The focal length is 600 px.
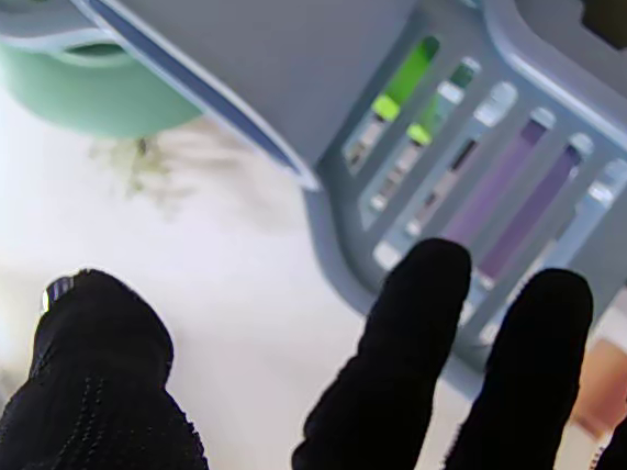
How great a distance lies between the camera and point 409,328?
129 mm

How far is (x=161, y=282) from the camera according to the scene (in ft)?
2.890

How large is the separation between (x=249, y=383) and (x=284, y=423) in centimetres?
7.2

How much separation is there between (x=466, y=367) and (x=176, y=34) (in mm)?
180

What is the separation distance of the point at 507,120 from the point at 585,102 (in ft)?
0.112

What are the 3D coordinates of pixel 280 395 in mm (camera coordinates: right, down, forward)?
(-39, 202, 754)

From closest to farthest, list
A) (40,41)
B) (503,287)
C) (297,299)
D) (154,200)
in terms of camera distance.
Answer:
1. (503,287)
2. (40,41)
3. (297,299)
4. (154,200)

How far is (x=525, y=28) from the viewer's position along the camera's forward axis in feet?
0.818

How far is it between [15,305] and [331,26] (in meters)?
0.887

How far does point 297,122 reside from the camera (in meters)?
0.237

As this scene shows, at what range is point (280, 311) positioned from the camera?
0.781m

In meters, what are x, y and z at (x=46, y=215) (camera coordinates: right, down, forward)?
(-0.395, -0.025, 0.989)

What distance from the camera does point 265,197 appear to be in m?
0.826

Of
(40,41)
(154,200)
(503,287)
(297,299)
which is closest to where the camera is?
(503,287)

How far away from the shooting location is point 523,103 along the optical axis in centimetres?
25.9

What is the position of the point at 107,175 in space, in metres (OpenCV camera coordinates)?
(-0.298, -0.085, 0.960)

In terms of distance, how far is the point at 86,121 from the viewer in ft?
1.145

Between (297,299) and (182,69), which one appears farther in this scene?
(297,299)

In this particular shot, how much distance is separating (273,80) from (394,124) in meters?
0.069

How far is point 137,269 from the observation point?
905mm

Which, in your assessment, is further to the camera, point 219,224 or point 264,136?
point 219,224

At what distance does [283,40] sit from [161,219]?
0.697m

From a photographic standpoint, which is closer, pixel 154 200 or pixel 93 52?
pixel 93 52
